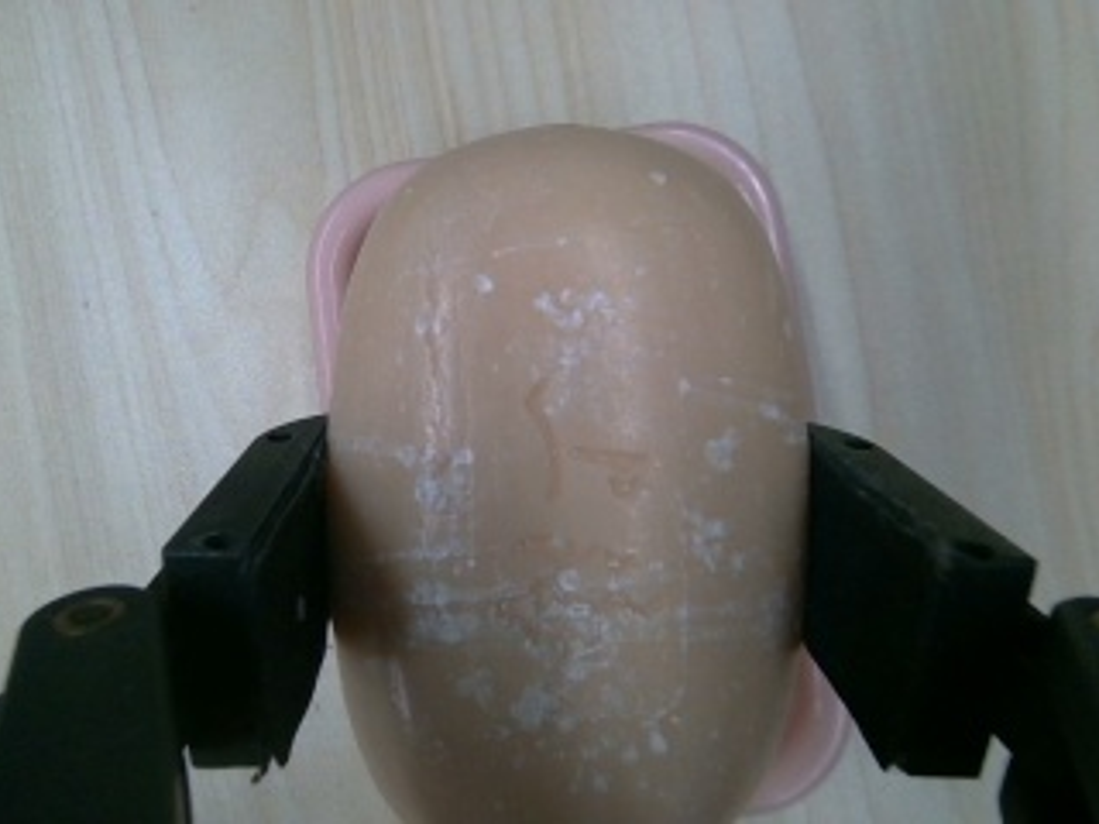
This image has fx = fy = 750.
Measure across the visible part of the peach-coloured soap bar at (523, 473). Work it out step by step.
Real span ≈ 4.9 cm
Endpoints: (330, 471), (804, 477)
Span in the image = √((804 − 330)² + (477 − 471)²) = 474 px
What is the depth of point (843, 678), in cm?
7.6
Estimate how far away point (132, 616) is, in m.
0.06
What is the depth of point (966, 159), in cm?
16.0
